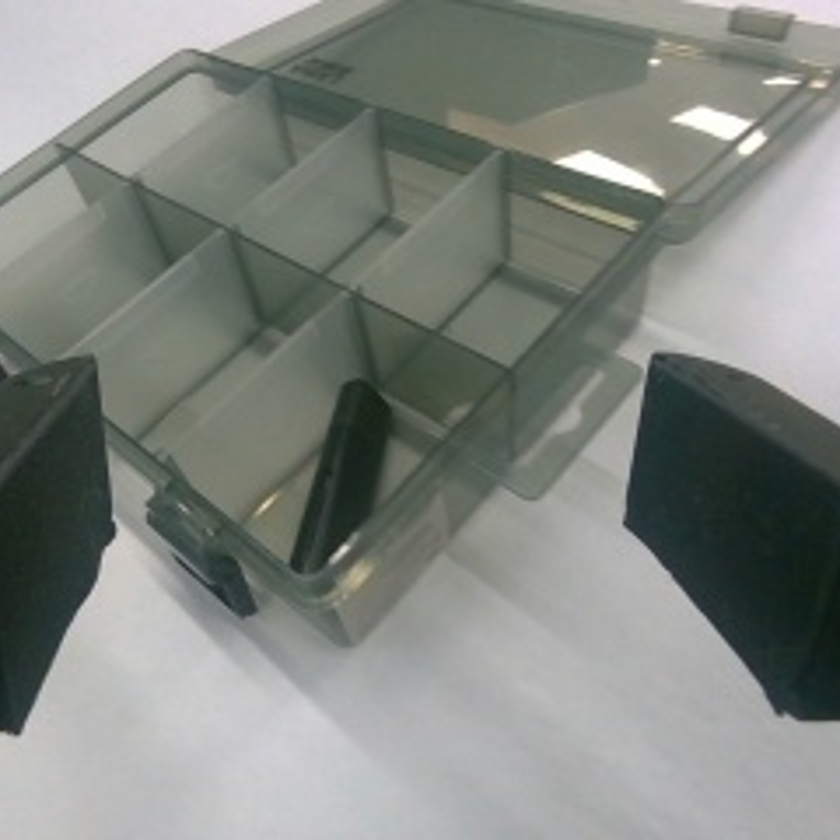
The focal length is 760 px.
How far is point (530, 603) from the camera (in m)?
0.172
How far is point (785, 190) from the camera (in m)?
0.233
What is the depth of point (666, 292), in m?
0.219
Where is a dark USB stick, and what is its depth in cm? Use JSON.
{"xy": [348, 481], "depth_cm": 18.6}
